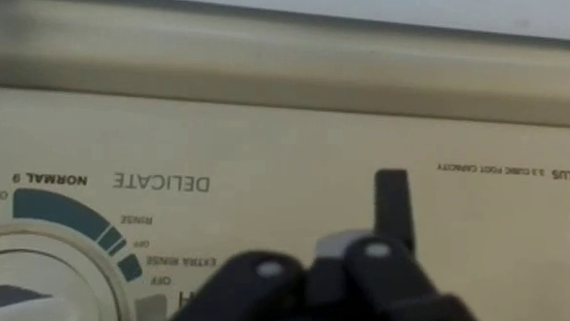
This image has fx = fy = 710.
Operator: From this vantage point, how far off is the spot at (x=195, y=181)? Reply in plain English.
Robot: The spot at (x=195, y=181) sits 25.4cm from the camera.
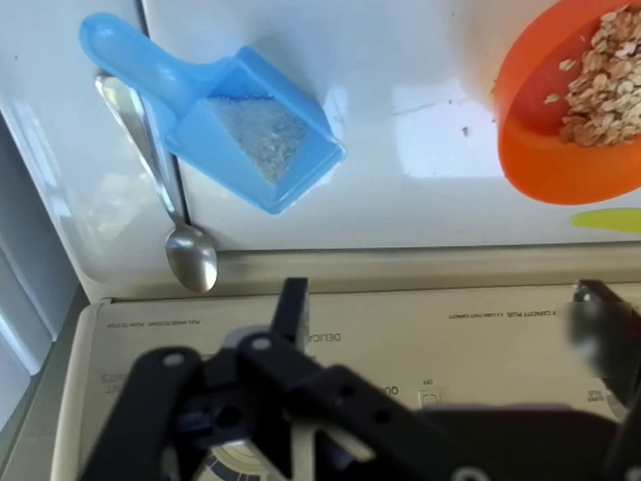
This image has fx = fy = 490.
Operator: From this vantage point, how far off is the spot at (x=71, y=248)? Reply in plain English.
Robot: The spot at (x=71, y=248) sits 35.4cm from the camera.
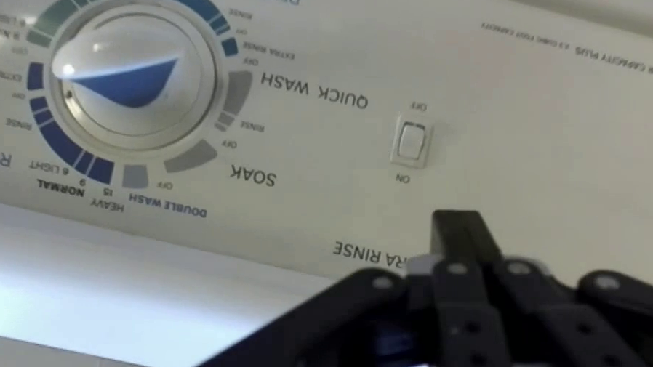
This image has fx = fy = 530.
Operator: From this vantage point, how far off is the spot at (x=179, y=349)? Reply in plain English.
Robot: The spot at (x=179, y=349) sits 22.3cm from the camera.
